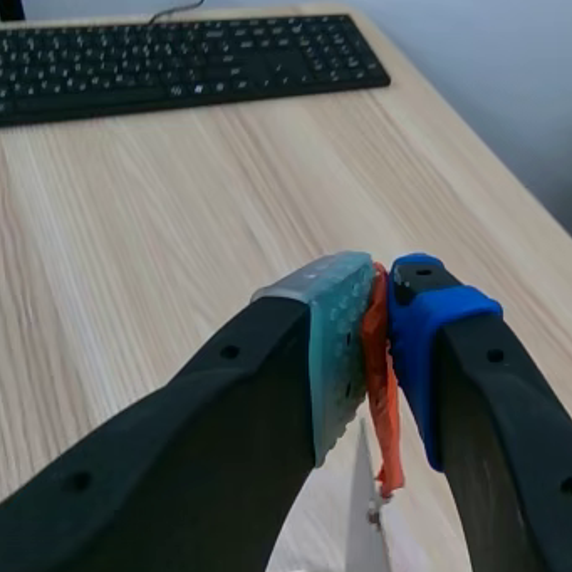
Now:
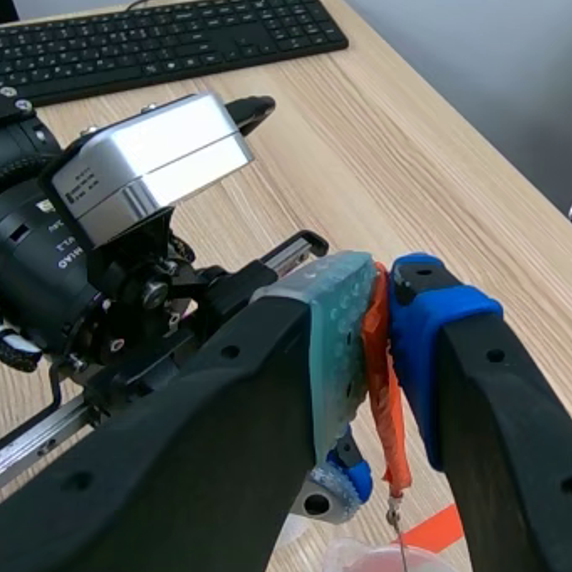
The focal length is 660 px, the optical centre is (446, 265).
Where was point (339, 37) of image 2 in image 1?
[381, 74]
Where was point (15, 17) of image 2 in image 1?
[22, 18]
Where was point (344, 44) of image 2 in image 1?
[386, 82]
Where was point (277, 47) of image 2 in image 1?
[315, 79]
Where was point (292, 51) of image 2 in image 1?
[331, 84]
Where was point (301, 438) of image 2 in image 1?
on the gripper
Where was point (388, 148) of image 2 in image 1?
[436, 204]
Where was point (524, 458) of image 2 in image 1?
on the gripper
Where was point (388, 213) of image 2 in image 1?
hidden
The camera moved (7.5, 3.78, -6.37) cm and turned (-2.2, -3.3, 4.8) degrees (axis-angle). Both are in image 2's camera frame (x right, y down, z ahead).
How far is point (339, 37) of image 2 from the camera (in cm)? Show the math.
Same point in image 1: (381, 74)
Lens distortion: small
Without the rotation = (381, 74) rotated by (2.2, 3.3, -4.8) degrees = (402, 52)
Disparity in x = 402 − 339 = 63 px
Pixels from centre = 402 − 446 = -44 px
Depth = (focal length × move right − pixels from centre × move ahead) ÷ disparity = (660 × 7.5 − (-44) × (-6.37)) ÷ 63 = (4950 − 280.28) ÷ 63 = 4669.72 ÷ 63 = 74.1 cm
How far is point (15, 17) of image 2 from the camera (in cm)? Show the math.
Same point in image 1: (22, 18)
Lens distortion: too large to triangulate
Depth ≈ 73.0 cm
